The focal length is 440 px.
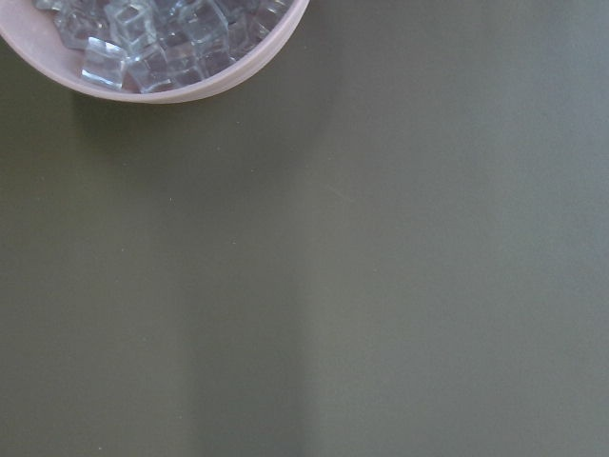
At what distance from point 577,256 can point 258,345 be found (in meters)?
0.230

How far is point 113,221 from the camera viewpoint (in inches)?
13.02

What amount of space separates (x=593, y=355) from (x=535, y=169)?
0.437ft

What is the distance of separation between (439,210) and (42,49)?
0.878ft

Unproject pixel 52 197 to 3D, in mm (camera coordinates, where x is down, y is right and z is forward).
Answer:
(-23, -193, 335)

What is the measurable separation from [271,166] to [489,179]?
0.498ft

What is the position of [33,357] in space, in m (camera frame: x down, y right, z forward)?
(0.102, -0.212, 0.342)

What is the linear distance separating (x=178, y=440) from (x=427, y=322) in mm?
207

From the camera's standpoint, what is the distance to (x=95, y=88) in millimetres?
249

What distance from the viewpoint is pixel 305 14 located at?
31.0 centimetres

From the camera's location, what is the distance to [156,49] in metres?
0.270

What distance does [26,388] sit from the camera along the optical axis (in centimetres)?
34.4

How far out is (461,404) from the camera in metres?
0.310

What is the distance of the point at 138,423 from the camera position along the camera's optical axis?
33.6cm

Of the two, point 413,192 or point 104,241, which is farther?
point 104,241

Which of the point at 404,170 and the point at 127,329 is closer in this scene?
the point at 404,170

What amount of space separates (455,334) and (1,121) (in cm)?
37.4

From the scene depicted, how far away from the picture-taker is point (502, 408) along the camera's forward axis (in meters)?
0.307

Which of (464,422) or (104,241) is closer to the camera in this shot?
(464,422)

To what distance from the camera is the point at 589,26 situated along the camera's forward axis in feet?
0.956

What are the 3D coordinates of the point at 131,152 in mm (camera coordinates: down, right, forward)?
(-55, -129, 327)
